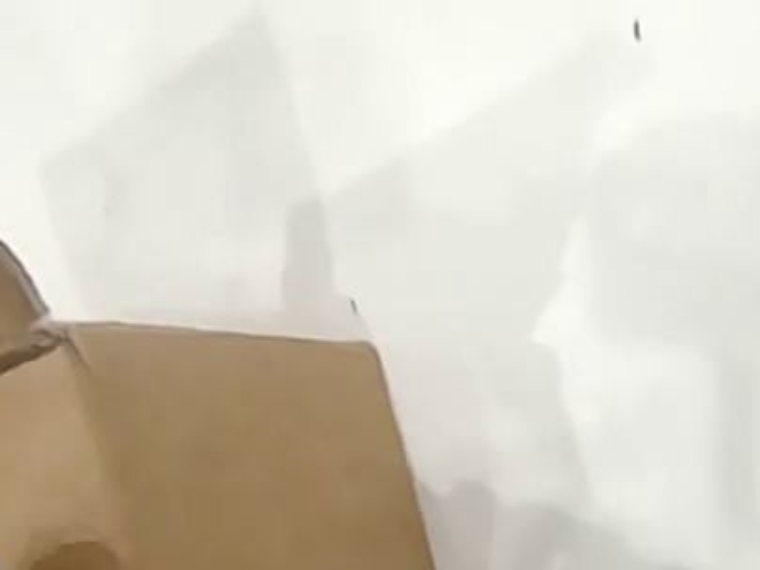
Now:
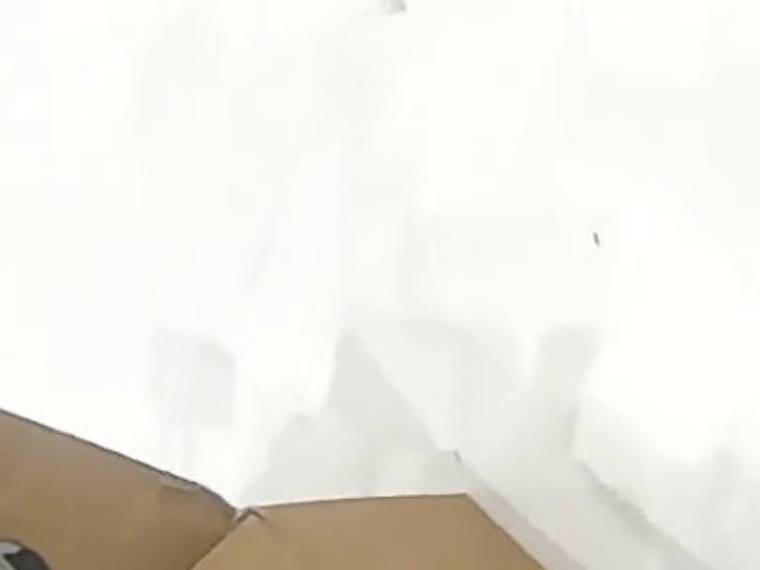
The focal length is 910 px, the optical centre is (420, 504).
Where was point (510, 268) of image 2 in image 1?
[497, 29]
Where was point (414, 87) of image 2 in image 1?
out of view
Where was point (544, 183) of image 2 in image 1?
out of view
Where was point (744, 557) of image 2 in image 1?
out of view
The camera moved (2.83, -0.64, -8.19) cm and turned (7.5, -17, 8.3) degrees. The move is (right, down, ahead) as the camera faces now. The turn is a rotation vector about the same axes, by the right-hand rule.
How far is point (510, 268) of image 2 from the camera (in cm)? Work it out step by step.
Same point in image 1: (497, 29)
Lens distortion: small
Without the rotation = (497, 29) rotated by (-7.5, 17, -8.3) degrees = (707, 124)
Shift in x = 707 - 510 = 197 px
Pixels from centre = 707 - 420 = 287 px
Depth = (focal length * move right - pixels from centre * move ahead) / shift = (910 * 2.83 - 287 * (-8.19)) / 197 = (2575.3 - (-2350.53)) / 197 = 4925.83 / 197 = 25.0 cm
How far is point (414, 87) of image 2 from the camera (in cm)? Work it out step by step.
Same point in image 1: out of view, so can't triangulate
Depth ~ 27.0 cm
